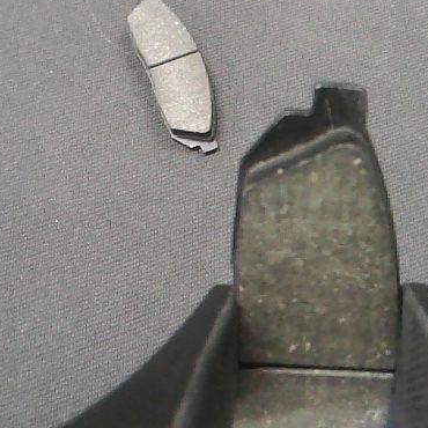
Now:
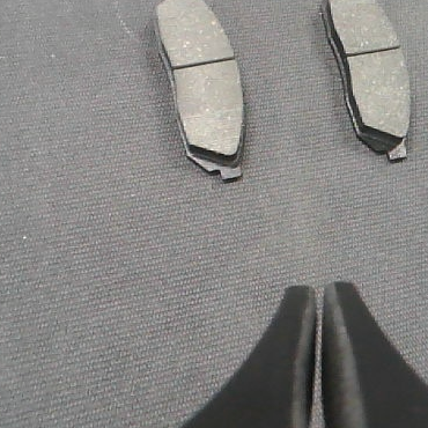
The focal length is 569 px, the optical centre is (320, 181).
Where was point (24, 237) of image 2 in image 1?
[56, 221]
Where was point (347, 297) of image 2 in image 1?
on the gripper
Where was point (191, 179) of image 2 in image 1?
[178, 156]
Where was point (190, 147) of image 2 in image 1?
[173, 130]
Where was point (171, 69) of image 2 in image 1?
[148, 68]
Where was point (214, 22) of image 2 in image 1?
[177, 22]
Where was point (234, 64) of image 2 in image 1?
[198, 55]
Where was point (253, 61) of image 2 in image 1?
[215, 49]
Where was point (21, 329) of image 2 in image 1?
[66, 289]
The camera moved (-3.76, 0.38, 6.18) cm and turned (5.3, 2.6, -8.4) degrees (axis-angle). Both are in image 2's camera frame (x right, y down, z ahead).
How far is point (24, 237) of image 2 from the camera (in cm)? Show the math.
In image 1: (56, 221)
Lens distortion: small
Corrected for the turn = (56, 221) rotated by (-5.3, -2.6, 8.4) degrees = (15, 233)
Shift in x = 15 - 24 = -9 px, too small to triangulate
Estimated depth ≈ 25.8 cm
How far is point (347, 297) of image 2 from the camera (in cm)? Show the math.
In image 1: it moves with the camera, so can't triangulate
Estimated depth ≈ 11.1 cm
